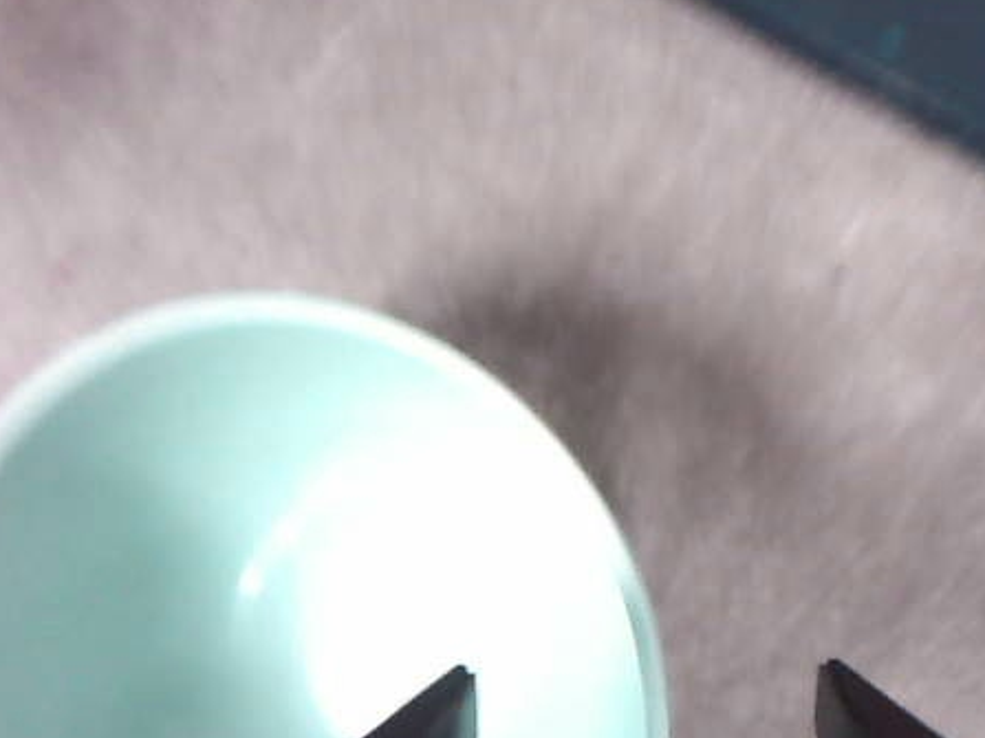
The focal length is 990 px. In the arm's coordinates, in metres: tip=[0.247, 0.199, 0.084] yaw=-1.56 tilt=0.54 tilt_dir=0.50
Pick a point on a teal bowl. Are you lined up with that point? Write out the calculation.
Teal bowl: at (258, 512)
Spot straight below the gripper: (732, 655)
Error right in the picture ~ -0.090 m
Error up in the picture ~ 0.026 m
Picture right, in the arm's axes = (cos(yaw), sin(yaw)) = (cos(-1.56), sin(-1.56)) = (0.011, -1.000)
Picture up, in the arm's axes = (-sin(yaw), cos(yaw)) = (1.000, 0.011)
Move = error right * picture right + error up * picture up = -0.090 * (0.011, -1.000) + 0.026 * (1.000, 0.011) = (0.025, 0.090) m
Target = tip + move = (0.247, 0.199) + (0.025, 0.090) = (0.272, 0.289) m
Distance to move = sqrt(0.025**2 + 0.090**2) = 0.093 m
Lined up (within 0.02 m)? 0.093 >= 0.02, so no
